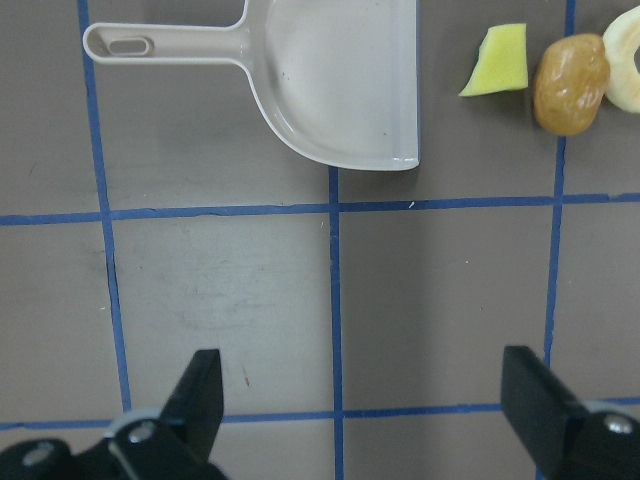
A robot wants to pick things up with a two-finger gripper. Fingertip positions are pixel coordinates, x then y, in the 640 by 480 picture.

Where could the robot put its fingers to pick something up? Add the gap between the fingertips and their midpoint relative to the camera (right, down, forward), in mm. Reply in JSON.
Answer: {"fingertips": [[475, 24], [503, 103]], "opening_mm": 83, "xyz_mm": [161, -174, 465]}

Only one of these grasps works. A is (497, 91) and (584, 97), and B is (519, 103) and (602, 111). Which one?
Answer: B

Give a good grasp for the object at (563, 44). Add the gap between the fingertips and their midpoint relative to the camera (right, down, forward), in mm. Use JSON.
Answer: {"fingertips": [[525, 64], [612, 71]], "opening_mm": 87, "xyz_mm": [234, -166, 452]}

